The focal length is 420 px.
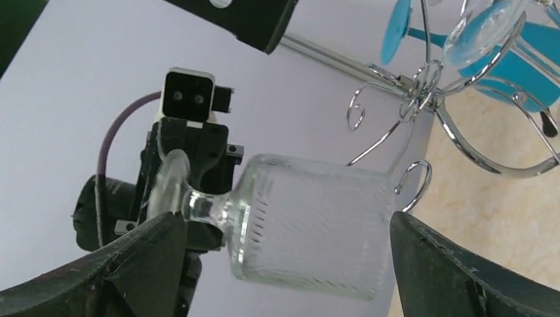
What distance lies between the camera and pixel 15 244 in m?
0.808

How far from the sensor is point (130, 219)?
37.7 centimetres

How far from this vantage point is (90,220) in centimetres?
38.3

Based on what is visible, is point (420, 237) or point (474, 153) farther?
point (474, 153)

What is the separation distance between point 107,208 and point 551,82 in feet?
1.399

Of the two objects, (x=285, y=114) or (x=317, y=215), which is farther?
(x=285, y=114)

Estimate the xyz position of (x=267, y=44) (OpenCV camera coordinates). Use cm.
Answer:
(-1.1, -10.8, 40.1)

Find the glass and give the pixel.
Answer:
(312, 228)

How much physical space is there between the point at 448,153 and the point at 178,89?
700 mm

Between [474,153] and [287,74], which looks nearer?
[474,153]

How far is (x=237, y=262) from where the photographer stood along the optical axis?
0.209m

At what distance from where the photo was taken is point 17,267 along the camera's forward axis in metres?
0.799

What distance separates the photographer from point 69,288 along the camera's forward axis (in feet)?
0.265

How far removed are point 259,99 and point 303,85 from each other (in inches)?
4.73

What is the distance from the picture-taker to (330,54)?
1042 millimetres

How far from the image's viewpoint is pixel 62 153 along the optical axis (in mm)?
867

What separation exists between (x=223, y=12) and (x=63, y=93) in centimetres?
63.8

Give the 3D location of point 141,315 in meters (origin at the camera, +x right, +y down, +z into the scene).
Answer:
(-0.035, 0.040, 0.109)
